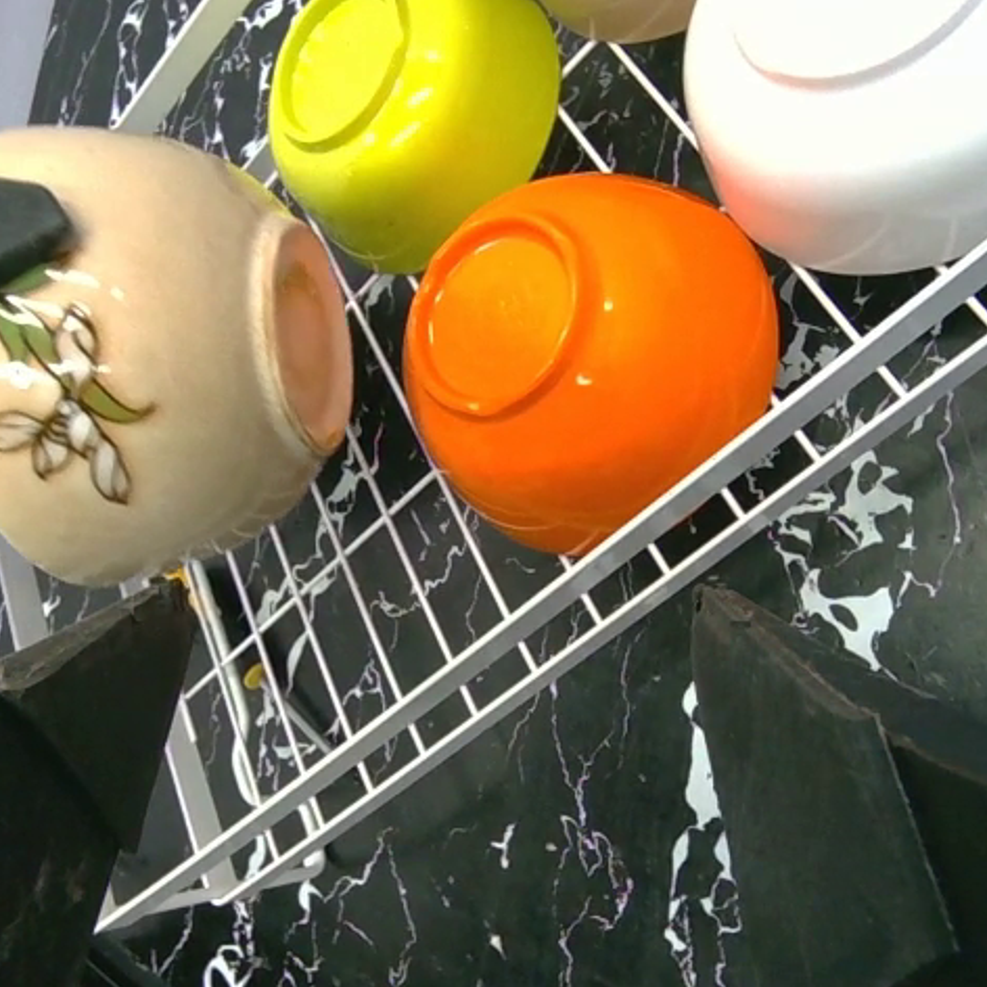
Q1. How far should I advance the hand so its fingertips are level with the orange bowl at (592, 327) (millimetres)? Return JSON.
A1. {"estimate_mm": 98}

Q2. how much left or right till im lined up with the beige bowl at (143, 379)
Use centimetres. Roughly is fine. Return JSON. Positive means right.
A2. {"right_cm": -6}

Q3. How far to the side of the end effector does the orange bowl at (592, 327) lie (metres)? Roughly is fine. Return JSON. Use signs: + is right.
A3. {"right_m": 0.04}

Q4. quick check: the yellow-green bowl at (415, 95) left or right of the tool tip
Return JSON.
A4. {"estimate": "left"}

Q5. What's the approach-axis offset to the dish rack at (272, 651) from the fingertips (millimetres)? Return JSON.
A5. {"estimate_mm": 134}

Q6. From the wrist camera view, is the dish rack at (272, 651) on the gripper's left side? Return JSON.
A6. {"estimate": true}

